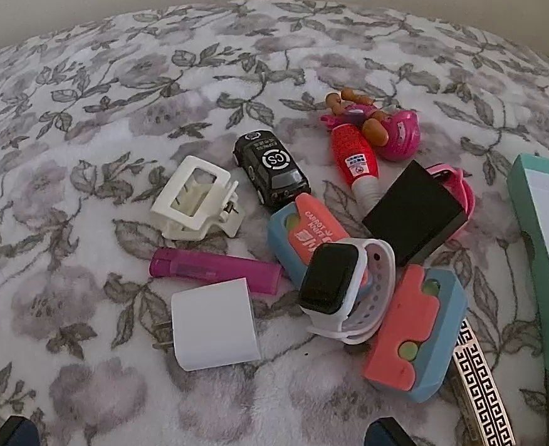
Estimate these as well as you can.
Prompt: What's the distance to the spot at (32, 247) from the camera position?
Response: 0.254 m

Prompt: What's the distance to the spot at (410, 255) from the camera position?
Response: 0.203 m

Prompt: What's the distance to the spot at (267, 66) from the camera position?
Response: 0.364 m

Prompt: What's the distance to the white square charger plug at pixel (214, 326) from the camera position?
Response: 0.183 m

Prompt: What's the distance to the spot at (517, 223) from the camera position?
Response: 0.244 m

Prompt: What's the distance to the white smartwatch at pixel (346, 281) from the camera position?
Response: 0.176 m

